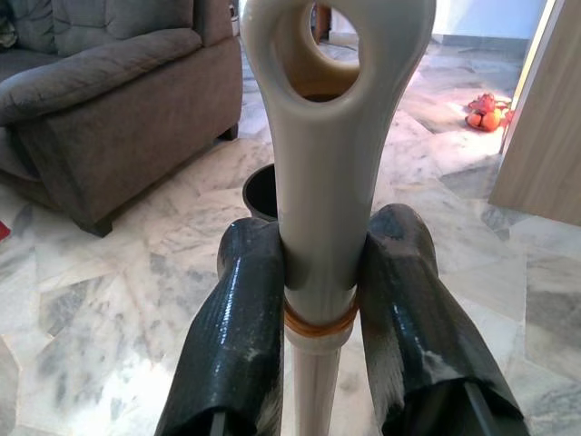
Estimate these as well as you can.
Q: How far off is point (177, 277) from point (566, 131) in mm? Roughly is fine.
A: approx. 1195 millimeters
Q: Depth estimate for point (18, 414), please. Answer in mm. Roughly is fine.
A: approx. 838 millimeters
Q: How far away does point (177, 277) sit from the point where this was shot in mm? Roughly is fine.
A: approx. 1114 millimeters
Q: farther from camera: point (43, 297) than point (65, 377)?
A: yes
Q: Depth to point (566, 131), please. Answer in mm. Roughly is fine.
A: approx. 1041 millimeters
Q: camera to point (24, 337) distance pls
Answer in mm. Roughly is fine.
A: approx. 992 millimeters
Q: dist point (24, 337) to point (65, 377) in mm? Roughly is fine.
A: approx. 202 millimeters
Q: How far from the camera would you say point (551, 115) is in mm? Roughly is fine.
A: approx. 1038 millimeters
